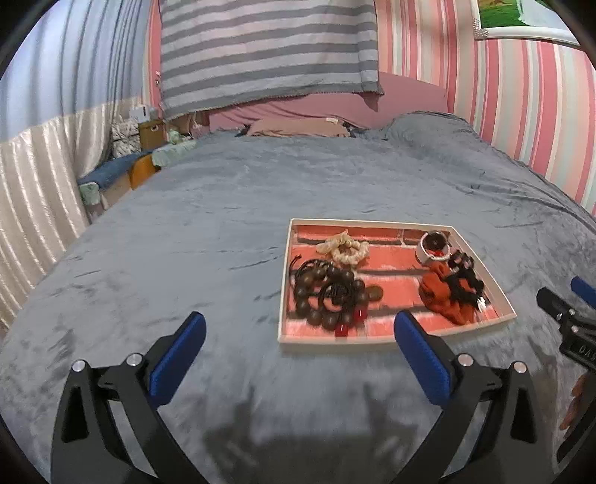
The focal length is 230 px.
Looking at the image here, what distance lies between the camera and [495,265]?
1.114 feet

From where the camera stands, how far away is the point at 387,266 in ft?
1.139

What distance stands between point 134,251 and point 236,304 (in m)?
0.262

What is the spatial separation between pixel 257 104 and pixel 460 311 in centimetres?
176.6

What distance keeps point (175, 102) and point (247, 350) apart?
195.7 cm

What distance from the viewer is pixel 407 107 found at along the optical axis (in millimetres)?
1450

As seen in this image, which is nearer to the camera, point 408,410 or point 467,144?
point 408,410

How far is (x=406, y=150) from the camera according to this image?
3.666 feet

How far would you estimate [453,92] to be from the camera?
130.4cm

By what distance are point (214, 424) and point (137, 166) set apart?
185.7 cm

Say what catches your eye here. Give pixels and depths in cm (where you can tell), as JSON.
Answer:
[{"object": "shallow white tray", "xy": [395, 340]}, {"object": "pink pillow", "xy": [298, 127], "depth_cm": 141.2}, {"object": "stool", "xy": [142, 164], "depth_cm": 139.7}, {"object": "cream scrunchie", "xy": [345, 248], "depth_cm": 37.3}, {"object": "orange-red scrunchie", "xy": [441, 298], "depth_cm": 25.4}, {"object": "striped cloth", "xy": [268, 48], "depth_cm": 121.4}]

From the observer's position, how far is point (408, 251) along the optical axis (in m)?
0.382

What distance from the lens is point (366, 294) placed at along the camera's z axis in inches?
10.85

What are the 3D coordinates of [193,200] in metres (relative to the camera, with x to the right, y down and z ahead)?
(-0.274, -0.115, 0.550)

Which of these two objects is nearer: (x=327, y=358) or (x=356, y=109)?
(x=327, y=358)

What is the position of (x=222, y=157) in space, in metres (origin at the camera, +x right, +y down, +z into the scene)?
(-0.322, -0.370, 0.891)

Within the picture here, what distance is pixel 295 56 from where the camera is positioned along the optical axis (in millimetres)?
1259

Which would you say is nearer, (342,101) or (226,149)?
(226,149)
